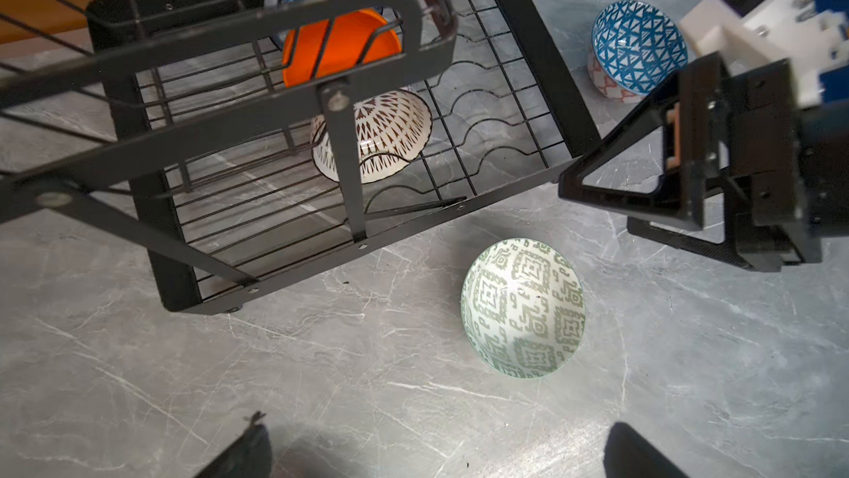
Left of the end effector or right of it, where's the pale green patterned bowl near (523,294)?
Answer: right
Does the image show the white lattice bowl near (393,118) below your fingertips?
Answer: no
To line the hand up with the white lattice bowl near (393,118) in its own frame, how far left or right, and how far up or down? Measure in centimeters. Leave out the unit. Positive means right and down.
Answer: [-4.3, -4.0]
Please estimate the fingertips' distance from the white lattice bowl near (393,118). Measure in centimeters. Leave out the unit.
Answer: 30.6
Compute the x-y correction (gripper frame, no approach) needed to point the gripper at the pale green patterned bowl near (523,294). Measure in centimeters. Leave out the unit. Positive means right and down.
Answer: [9.1, 11.7]
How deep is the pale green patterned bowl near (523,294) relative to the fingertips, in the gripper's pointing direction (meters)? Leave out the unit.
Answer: 0.241
